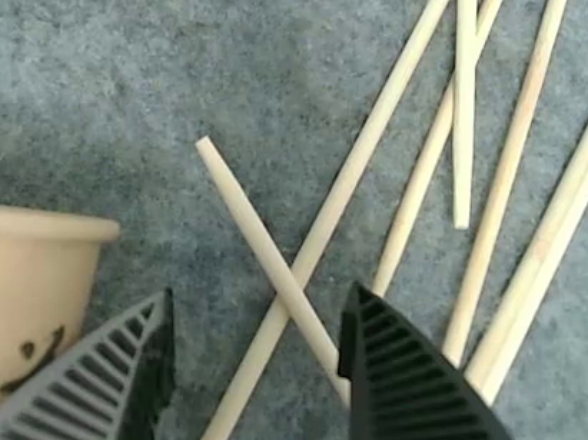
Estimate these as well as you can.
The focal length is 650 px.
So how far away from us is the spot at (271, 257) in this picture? 161mm
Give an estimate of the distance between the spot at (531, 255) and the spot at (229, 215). 85mm
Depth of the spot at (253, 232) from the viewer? 161mm
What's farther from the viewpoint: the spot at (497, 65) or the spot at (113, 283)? the spot at (497, 65)
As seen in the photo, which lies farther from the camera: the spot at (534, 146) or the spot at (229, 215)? the spot at (534, 146)
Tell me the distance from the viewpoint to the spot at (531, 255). 186mm
